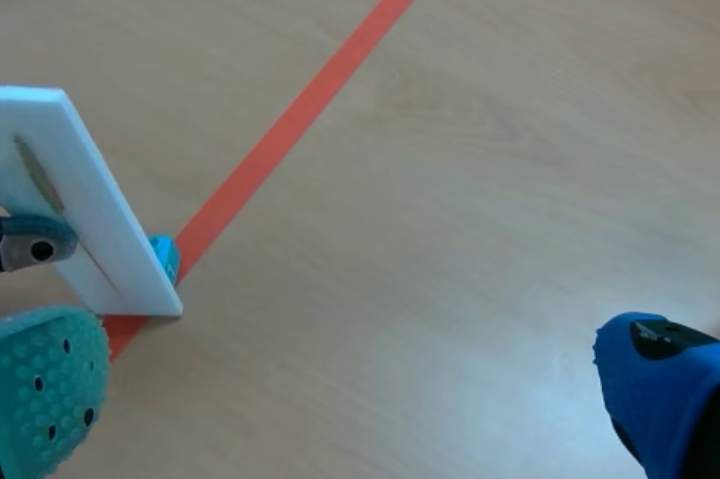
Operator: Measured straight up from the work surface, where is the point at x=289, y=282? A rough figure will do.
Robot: 0 mm
